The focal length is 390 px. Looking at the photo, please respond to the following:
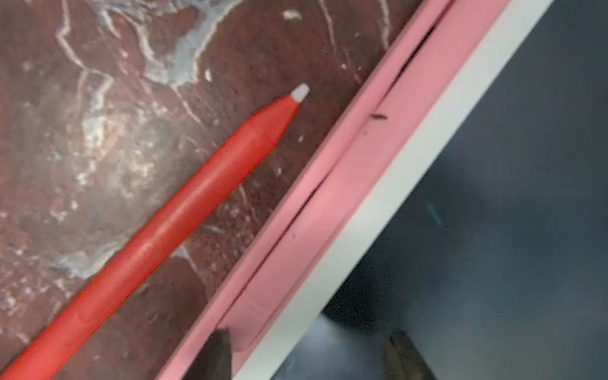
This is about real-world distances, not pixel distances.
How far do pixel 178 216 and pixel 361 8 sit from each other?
2.50 inches

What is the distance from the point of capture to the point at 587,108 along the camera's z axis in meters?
0.10

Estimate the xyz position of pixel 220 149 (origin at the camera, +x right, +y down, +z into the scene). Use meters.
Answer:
(-0.020, -0.009, 0.092)

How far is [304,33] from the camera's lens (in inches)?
3.41

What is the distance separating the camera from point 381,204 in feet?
0.32

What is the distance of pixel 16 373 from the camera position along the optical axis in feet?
0.34

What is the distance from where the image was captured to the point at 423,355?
4.54 inches

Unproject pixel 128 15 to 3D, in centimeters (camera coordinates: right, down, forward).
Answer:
(-3.9, -3.6, 8.1)

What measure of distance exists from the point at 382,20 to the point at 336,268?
0.193 feet

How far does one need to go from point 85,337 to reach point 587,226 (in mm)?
135

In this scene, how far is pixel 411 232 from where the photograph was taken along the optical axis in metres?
0.10

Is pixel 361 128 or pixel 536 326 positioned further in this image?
pixel 536 326

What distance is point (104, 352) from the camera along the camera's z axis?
108 mm

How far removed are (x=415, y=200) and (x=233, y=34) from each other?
59 mm

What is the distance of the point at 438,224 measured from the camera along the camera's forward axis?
10.2 cm

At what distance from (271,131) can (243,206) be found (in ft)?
0.07

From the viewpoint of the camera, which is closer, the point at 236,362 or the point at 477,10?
the point at 477,10

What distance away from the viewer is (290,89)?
9.1cm

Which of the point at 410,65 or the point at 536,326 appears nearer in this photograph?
the point at 410,65

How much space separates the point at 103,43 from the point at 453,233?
9.5 cm

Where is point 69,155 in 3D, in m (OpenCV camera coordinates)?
(-0.054, -0.008, 0.090)
